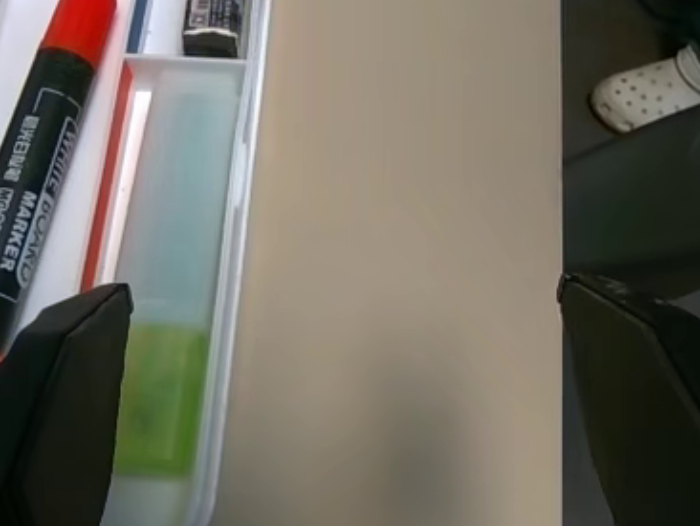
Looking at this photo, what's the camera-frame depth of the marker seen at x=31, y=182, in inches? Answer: 7.7 inches
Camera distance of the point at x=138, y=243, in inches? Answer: 7.8 inches
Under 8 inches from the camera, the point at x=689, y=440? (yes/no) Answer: yes
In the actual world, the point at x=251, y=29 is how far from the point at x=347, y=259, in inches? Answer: 3.0 inches
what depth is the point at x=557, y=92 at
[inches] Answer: 9.4 inches
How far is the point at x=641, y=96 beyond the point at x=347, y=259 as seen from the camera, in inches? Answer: 33.5 inches
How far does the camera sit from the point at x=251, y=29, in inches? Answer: 8.9 inches
